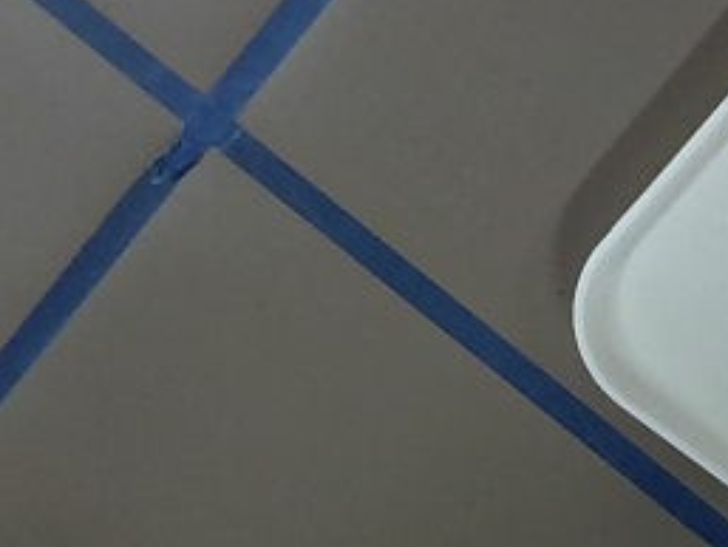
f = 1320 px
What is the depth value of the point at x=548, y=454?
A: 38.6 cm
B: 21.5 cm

A

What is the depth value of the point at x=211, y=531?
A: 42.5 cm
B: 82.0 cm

A

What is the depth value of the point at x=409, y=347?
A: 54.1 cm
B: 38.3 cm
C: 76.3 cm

B

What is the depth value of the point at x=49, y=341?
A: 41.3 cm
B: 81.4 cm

A

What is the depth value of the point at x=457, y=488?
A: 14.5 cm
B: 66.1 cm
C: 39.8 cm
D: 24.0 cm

C

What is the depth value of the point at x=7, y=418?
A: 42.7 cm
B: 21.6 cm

A

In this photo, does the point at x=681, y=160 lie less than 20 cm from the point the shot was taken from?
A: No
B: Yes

A

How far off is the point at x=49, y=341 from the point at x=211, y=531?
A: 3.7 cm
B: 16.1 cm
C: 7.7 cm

C

